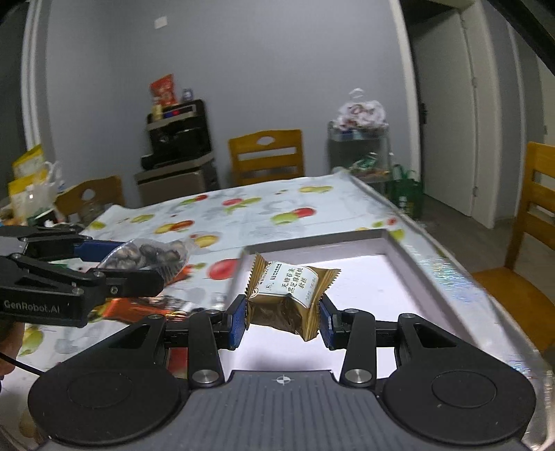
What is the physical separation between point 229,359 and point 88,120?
5.687ft

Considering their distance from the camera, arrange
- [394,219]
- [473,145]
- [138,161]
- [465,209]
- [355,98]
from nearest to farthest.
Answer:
[394,219] → [355,98] → [138,161] → [473,145] → [465,209]

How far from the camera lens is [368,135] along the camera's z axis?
129.3cm

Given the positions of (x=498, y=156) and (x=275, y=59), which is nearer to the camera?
(x=275, y=59)

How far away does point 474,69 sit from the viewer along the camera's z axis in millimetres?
1401

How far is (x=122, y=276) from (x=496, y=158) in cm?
242.6

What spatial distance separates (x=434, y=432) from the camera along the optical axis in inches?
1.28

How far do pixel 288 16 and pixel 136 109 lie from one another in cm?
117.8

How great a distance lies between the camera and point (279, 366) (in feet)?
0.66

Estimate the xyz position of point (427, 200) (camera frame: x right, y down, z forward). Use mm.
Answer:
(1604, -422, 2553)

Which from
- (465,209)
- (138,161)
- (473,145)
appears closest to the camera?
(138,161)

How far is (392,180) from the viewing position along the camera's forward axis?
153.6cm

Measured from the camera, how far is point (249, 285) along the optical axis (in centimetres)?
14.2

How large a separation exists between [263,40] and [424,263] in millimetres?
1610

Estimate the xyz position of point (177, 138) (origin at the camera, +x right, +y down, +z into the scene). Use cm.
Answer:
(-62.5, -58.7, 135.6)

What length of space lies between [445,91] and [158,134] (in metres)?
2.52

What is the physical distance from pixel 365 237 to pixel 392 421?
0.31m

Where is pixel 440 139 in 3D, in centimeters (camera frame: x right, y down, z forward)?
(162.3, -101.8, 218.7)

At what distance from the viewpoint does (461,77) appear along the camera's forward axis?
1569 millimetres

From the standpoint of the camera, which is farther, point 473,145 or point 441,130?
point 441,130

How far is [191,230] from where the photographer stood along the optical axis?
53.1 centimetres

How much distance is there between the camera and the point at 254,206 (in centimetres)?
61.0

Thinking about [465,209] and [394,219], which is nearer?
[394,219]
